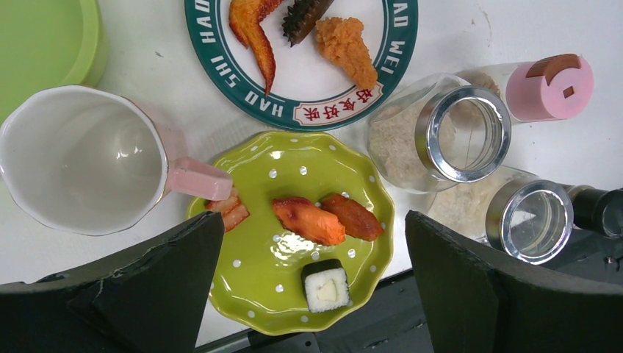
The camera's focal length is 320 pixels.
sideways move to the dotted plate at (286, 165)	Left: 1 in.
the dotted plate at (286, 165) depth along approach from the gripper tips	5 in.
measured fingertip distance to the mug	8 in.
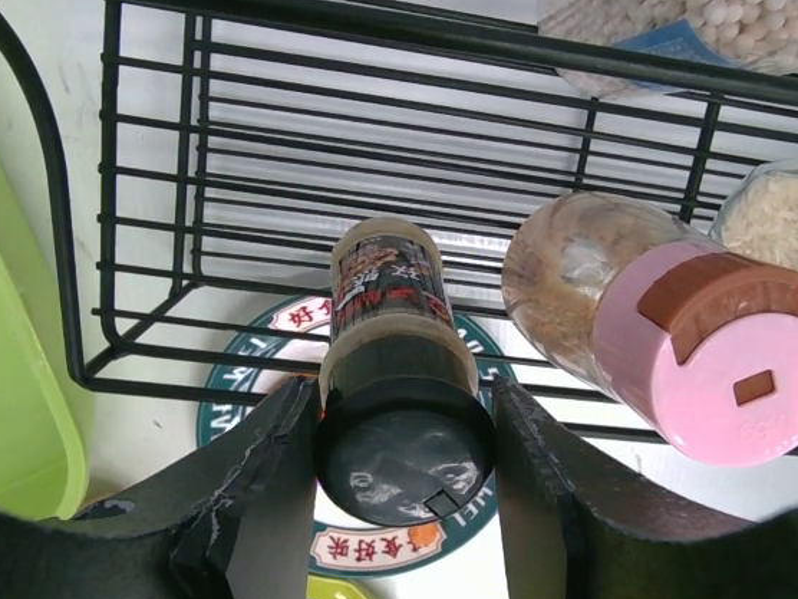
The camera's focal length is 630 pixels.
the rack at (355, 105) depth along approach from the gripper tips	9 in.
